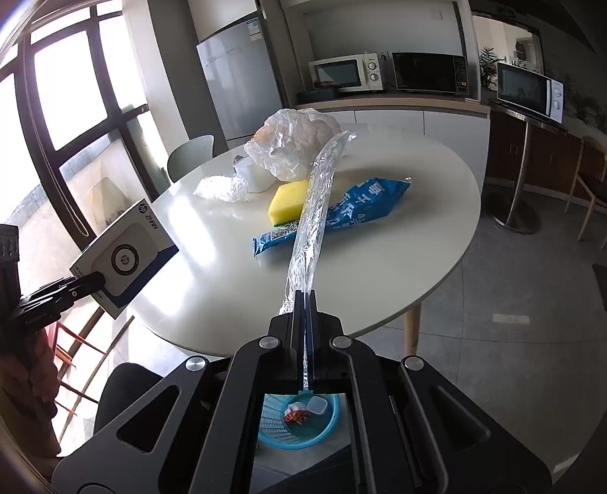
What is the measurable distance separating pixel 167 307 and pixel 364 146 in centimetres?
49.7

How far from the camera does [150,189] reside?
1.643m

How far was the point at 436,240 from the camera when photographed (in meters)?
0.232

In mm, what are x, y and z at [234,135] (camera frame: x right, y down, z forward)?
(-464, -718, 1448)

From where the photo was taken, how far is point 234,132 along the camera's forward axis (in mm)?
1437

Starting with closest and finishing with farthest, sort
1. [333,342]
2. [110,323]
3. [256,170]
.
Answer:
[333,342] < [256,170] < [110,323]

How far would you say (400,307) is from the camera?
185mm

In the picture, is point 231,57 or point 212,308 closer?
point 212,308

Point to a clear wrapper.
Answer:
[309, 224]

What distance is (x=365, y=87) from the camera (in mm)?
1152

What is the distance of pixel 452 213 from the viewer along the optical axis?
0.853ft

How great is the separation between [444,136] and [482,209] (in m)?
0.654

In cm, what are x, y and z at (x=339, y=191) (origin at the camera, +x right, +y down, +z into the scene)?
(5.8, -7.5, 35.6)

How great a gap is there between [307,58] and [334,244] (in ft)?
5.516

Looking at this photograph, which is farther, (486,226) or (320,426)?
(486,226)

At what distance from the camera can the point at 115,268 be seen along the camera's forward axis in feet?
0.607

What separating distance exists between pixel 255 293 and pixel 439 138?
1.270m

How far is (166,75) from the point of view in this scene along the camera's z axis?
1097 millimetres
